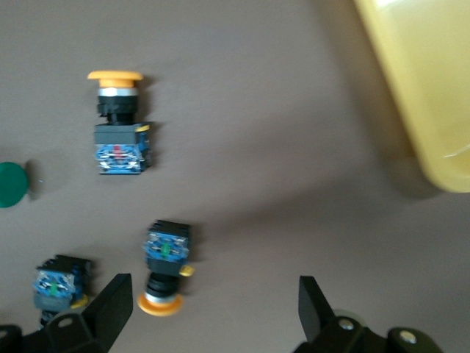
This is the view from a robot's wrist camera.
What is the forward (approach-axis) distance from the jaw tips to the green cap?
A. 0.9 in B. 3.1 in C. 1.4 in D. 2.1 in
B
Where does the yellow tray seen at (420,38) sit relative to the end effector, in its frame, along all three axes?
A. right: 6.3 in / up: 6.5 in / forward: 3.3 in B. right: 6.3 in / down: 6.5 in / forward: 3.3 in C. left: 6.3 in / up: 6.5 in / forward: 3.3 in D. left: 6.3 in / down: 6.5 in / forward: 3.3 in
A
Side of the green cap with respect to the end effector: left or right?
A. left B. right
A
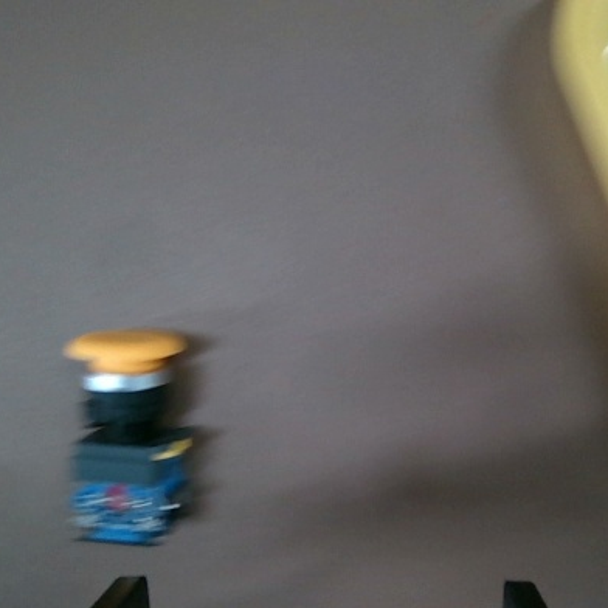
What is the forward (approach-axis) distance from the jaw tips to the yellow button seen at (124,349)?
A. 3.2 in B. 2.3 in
B
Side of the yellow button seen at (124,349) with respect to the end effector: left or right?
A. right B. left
B
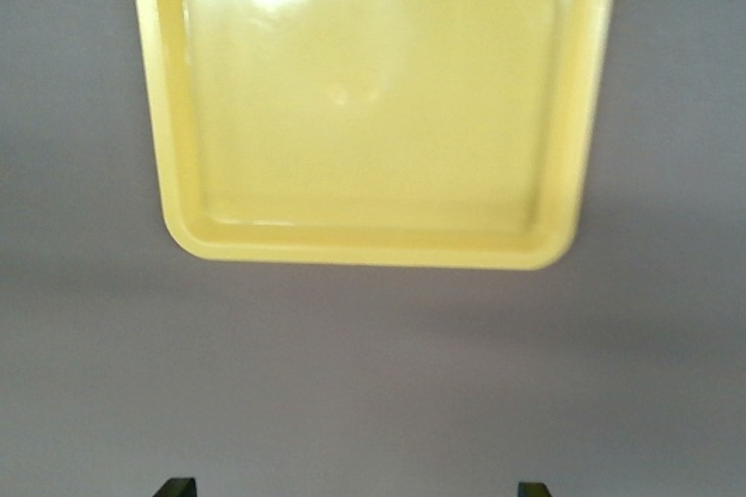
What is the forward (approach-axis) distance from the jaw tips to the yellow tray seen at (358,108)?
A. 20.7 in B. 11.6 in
B
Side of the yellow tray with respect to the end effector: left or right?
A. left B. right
A
